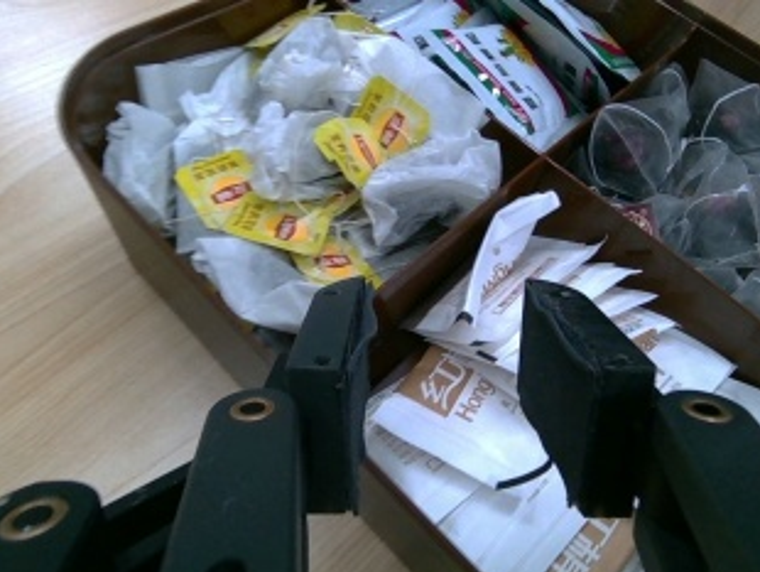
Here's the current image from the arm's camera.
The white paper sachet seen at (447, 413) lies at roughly 17 centimetres from the camera.
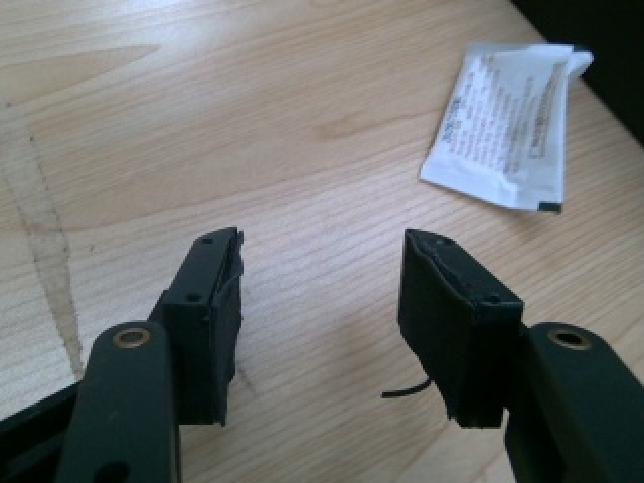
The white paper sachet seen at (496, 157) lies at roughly 15 centimetres from the camera.
